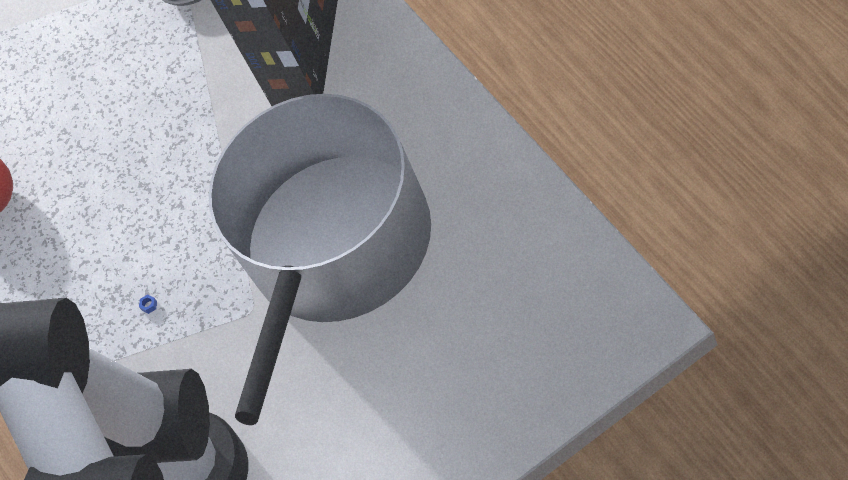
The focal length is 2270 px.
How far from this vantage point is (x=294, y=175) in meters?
2.357

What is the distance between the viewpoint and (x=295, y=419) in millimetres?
2218

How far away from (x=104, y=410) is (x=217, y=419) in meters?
0.263

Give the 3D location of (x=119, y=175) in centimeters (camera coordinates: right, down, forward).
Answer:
(-32.5, -6.9, 242.0)

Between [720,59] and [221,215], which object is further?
[720,59]

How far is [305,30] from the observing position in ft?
7.718

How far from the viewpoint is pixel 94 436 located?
1.791 metres

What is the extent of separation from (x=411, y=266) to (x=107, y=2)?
0.537 metres

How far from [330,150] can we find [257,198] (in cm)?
9.0

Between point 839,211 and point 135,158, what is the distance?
1.000 m

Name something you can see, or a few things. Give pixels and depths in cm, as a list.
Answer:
- pot (315, 213): 232.6 cm

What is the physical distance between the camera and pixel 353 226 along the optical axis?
230.7cm

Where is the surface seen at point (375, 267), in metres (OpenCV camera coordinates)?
(-0.047, 0.027, 2.201)

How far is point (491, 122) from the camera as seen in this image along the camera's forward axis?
233.1cm

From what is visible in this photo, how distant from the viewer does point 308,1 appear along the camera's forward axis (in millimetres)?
2364

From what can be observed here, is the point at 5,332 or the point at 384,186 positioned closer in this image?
the point at 5,332

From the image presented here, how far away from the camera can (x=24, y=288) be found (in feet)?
7.803

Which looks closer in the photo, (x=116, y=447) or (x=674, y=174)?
(x=116, y=447)
